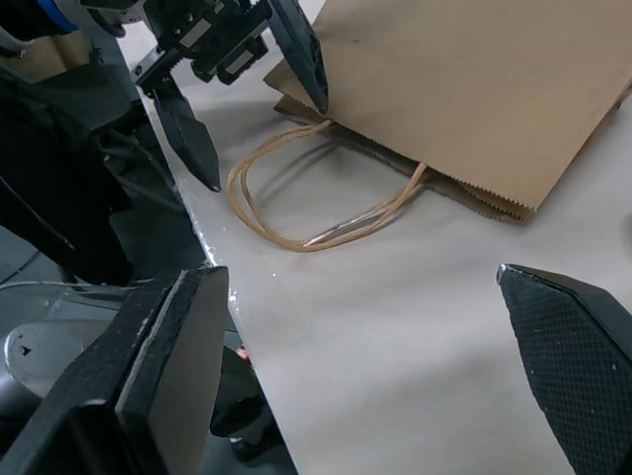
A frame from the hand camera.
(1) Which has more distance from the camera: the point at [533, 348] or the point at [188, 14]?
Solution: point at [188, 14]
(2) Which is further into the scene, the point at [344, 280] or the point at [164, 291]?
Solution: point at [344, 280]
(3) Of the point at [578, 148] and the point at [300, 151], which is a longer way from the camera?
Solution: point at [300, 151]
